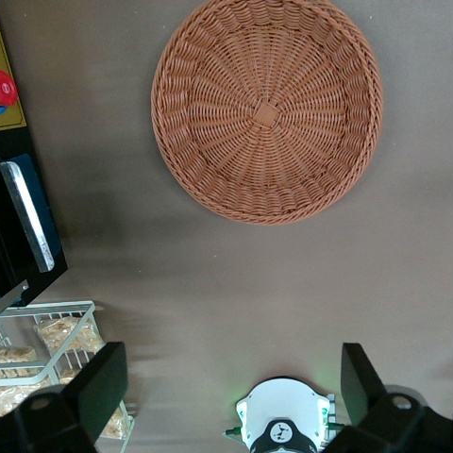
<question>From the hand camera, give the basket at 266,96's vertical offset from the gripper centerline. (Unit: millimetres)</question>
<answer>177 millimeters up relative to the gripper axis.</answer>
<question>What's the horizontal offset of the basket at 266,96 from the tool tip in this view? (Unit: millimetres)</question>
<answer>Close to 18 millimeters to the right.</answer>
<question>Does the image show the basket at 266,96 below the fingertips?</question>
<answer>No.</answer>
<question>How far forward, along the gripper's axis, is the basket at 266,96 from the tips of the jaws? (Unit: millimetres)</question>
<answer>Looks like 364 millimeters.</answer>
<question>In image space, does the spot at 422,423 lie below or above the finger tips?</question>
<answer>In the picture, the spot at 422,423 is below the finger tips.</answer>
